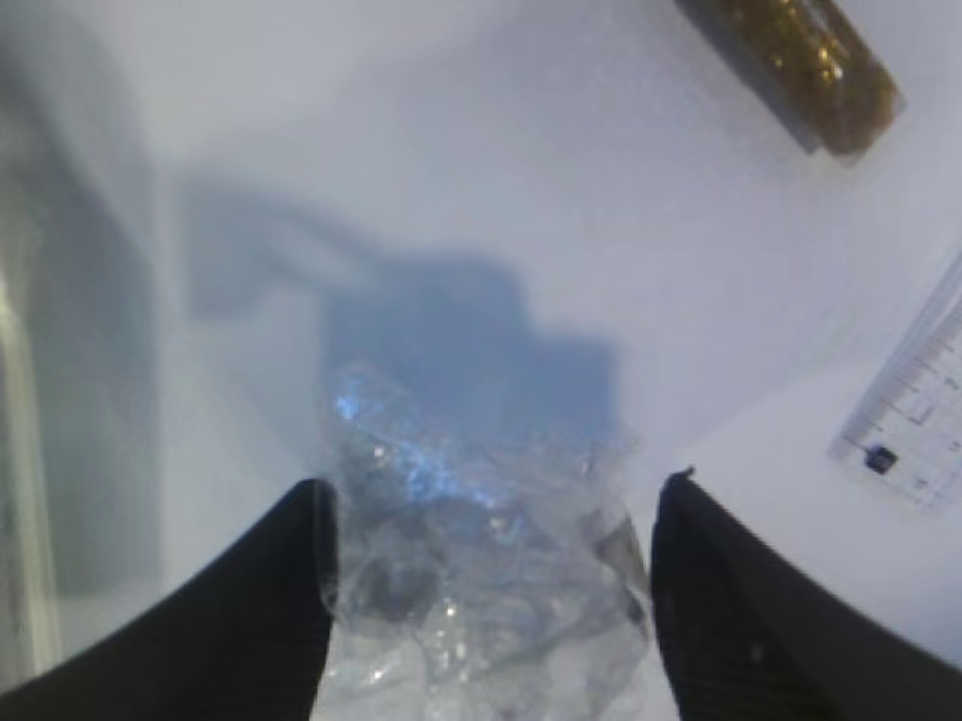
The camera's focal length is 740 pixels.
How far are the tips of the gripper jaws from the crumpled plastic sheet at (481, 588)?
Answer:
Approx. 9 mm.
